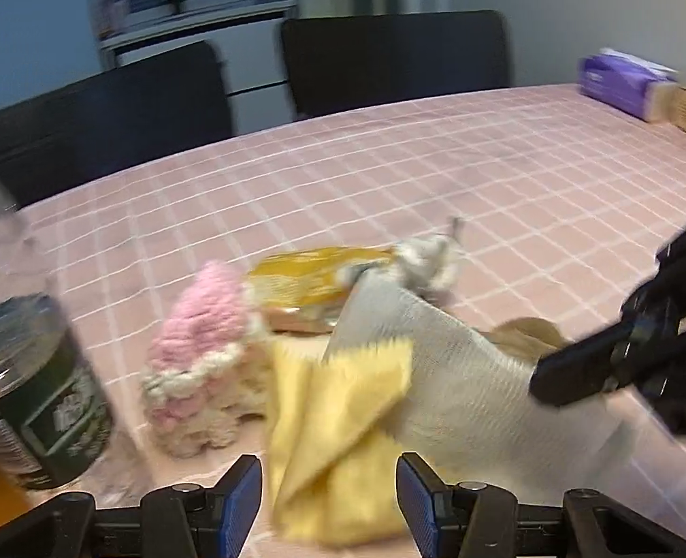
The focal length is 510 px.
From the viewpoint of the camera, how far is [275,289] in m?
0.320

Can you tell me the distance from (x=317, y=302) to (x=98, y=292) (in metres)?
0.204

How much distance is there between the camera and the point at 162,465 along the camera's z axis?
0.824ft

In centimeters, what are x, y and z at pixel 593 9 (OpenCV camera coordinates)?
(46.1, -51.4, 77.1)

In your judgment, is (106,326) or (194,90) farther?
(194,90)

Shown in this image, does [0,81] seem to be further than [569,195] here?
Yes

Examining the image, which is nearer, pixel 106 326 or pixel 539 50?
pixel 106 326

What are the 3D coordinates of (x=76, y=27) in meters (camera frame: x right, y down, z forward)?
(-0.875, -0.877, 1.397)

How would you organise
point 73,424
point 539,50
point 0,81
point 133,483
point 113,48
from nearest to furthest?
point 73,424
point 133,483
point 539,50
point 0,81
point 113,48

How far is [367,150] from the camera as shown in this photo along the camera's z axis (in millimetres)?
575

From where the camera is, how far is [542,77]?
959 millimetres

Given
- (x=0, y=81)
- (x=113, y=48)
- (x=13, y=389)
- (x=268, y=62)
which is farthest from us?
(x=268, y=62)

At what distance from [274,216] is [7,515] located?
0.347 metres

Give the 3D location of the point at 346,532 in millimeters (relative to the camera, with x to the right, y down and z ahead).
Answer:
(2, 107, 197)

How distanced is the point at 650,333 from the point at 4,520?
0.783 ft

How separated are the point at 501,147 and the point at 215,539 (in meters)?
0.569

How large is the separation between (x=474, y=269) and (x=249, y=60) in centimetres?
172.1

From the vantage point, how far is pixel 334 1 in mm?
1733

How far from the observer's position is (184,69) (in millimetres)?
636

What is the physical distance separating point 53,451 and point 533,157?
1.801 feet

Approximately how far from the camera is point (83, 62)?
1.476m

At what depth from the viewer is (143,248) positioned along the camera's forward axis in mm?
438

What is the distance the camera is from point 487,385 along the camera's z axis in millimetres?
183
